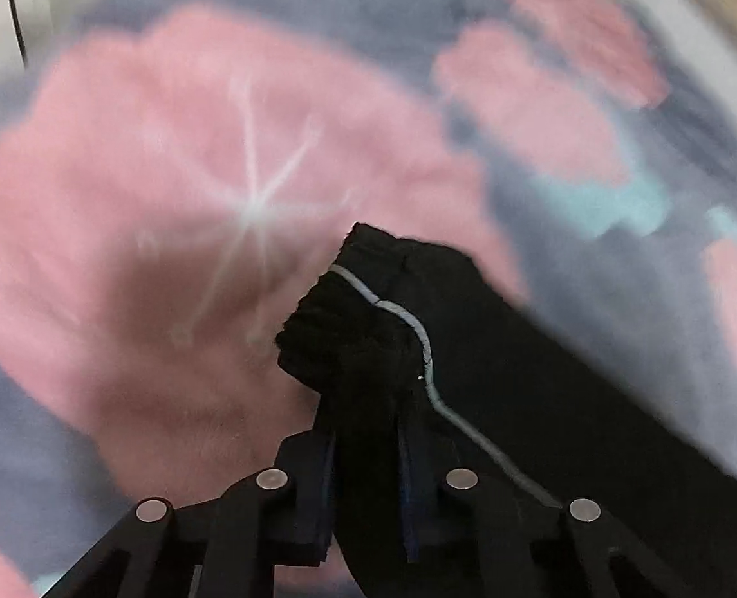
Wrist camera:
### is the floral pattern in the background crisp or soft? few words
soft, a bit blurry

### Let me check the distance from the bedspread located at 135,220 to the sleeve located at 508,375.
0.174 metres.

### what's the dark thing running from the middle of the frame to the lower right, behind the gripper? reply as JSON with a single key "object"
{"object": "black garment with a gathered cuff"}

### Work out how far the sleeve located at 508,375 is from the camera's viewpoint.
0.158 metres.

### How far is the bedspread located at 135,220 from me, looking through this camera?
0.151 metres.

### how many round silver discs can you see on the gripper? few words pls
four discs

